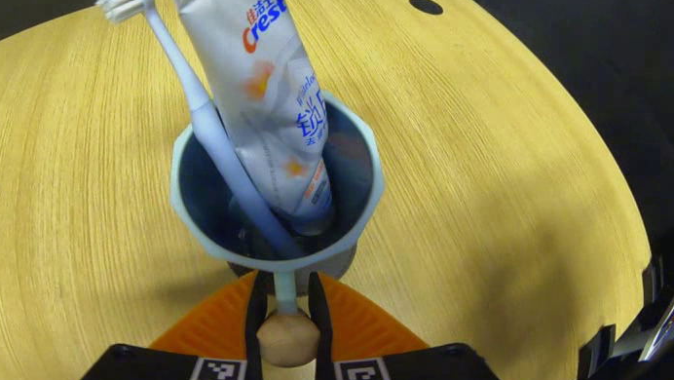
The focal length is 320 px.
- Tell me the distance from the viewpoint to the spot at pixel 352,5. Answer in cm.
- 36.1 centimetres
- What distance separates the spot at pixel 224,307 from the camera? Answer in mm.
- 105 millimetres
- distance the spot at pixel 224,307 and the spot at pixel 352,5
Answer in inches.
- 16.9 inches
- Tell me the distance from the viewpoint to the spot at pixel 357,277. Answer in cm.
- 23.3 centimetres
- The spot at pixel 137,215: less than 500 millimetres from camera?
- Yes
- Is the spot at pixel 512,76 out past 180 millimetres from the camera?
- Yes
